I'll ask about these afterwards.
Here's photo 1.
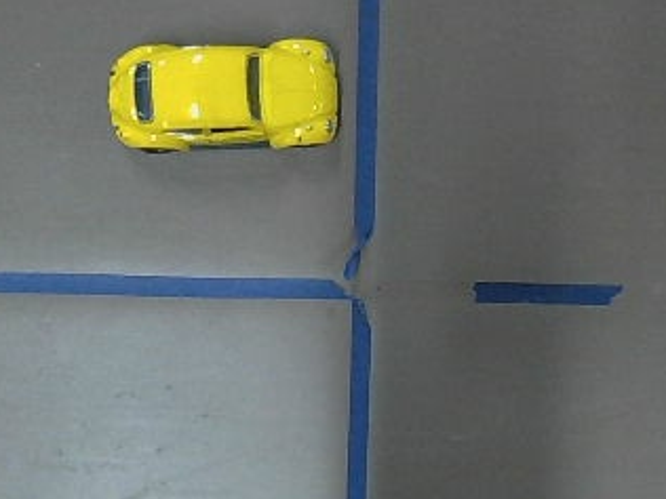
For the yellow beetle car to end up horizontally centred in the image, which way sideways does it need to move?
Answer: right
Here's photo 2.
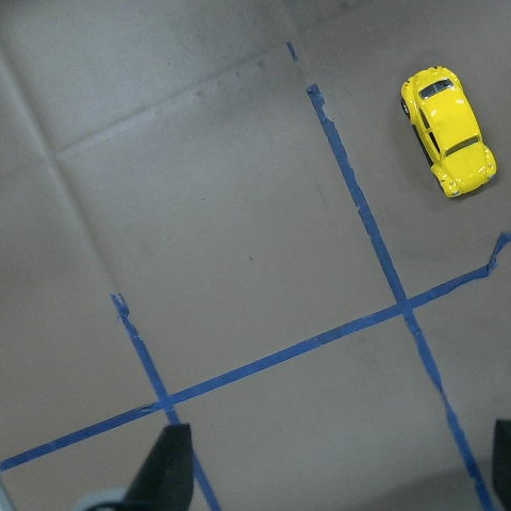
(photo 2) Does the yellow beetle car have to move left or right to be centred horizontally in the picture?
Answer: left
